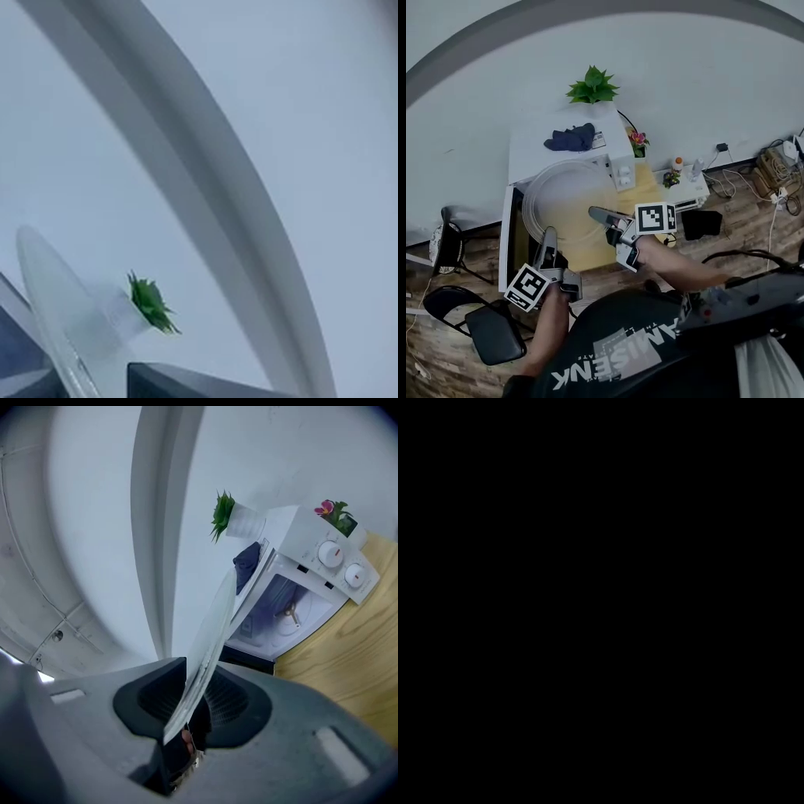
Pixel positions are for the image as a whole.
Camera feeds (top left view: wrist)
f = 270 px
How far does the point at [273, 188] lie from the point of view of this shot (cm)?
65.7 cm
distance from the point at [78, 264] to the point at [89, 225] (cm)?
9.7 cm
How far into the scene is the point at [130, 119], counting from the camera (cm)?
64.7 cm
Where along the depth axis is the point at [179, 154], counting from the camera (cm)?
71.3 cm
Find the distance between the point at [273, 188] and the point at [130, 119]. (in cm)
37.6 cm
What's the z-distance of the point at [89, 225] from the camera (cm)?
58.1 cm
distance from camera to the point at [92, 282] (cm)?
57.8 cm
